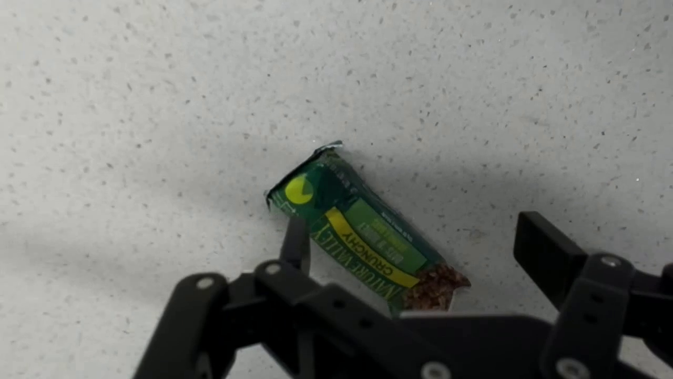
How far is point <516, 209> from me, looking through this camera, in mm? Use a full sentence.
The distance between the lens and point <516, 209> is 224 millimeters.
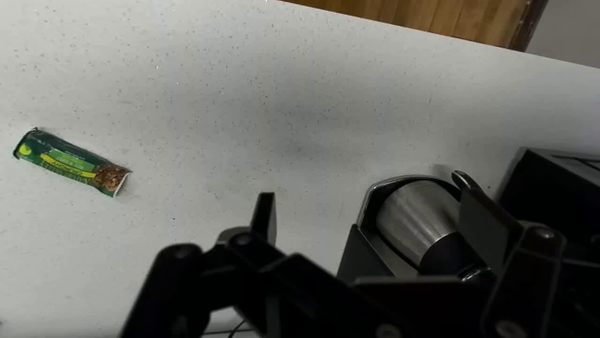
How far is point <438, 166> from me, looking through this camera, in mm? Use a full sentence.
The distance between the lens and point <438, 166> is 646 millimeters.
